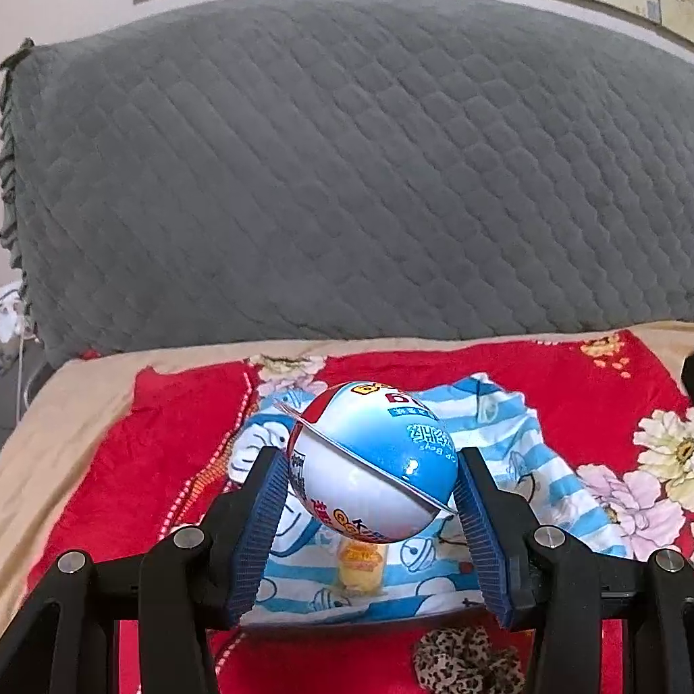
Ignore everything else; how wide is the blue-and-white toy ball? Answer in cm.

Approx. 4.7 cm.

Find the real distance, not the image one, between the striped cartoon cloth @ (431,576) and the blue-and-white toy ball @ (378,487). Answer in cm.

Approx. 29.3 cm.

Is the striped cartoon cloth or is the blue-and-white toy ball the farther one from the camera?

The striped cartoon cloth.

